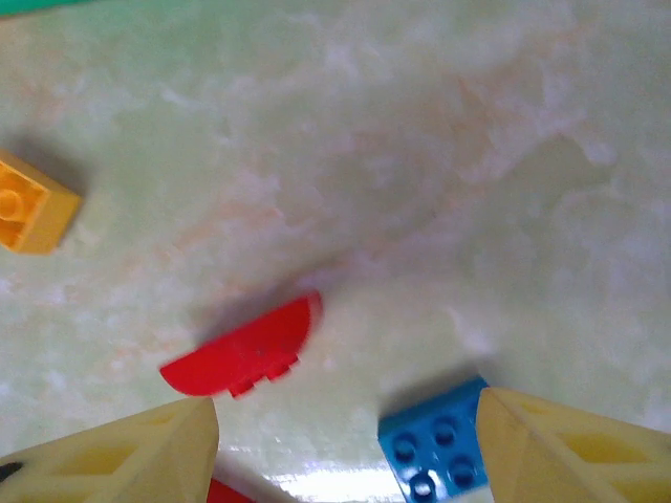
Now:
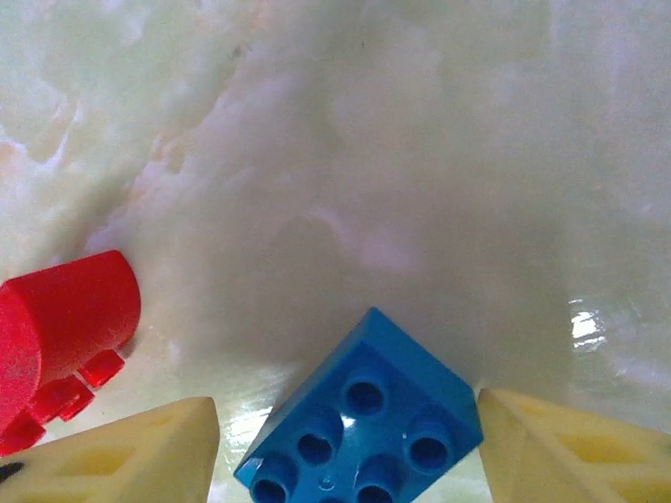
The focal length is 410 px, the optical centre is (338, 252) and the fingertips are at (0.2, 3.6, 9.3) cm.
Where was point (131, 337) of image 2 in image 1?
[303, 345]
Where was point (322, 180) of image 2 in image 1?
[457, 293]
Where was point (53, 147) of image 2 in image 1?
[302, 221]
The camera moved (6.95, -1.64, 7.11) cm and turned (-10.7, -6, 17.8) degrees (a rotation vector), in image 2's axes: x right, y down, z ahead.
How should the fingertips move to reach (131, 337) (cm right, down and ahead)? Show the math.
In image 1: (303, 345)
Lens distortion: small
With the camera's turn undone = (303, 345) rotated by (10.7, 6, -17.8) degrees = (363, 267)
Parallax in x = 363 - 131 = 232 px
Pixels from centre = 363 - 338 = 25 px
Depth = (focal length * move right - pixels from centre * move ahead) / parallax = (410 * 6.95 - 25 * 7.11) / 232 = (2849.5 - 177.75) / 232 = 2671.75 / 232 = 11.5 cm
Right of the camera = (x - centre x) * depth / focal length = (131 - 338) * 11.5 / 410 = -5.8 cm
Down from the camera = (y - centre y) * depth / focal length = (337 - 252) * 11.5 / 410 = 2.4 cm
From the fingertips = (right, down, depth) - fingertips = (-5.8, 2.4, 11.5) - (0.2, 3.6, 9.3) = (-6.0, -1.2, 2.2) cm
Between the fingers? no
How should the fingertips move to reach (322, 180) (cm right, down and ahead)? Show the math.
In image 1: (457, 293)
Lens distortion: small
With the camera's turn undone = (457, 293) rotated by (10.7, 6, -17.8) degrees = (501, 170)
Parallax in x = 501 - 322 = 179 px
Pixels from centre = 501 - 338 = 163 px
Depth = (focal length * move right - pixels from centre * move ahead) / parallax = (410 * 6.95 - 163 * 7.11) / 179 = (2849.5 - 1158.93) / 179 = 1690.57 / 179 = 9.4 cm
Right of the camera = (x - centre x) * depth / focal length = (322 - 338) * 9.4 / 410 = -0.4 cm
Down from the camera = (y - centre y) * depth / focal length = (180 - 252) * 9.4 / 410 = -1.7 cm
From the fingertips = (right, down, depth) - fingertips = (-0.4, -1.7, 9.4) - (0.2, 3.6, 9.3) = (-0.6, -5.3, 0.1) cm
Between the fingers? no
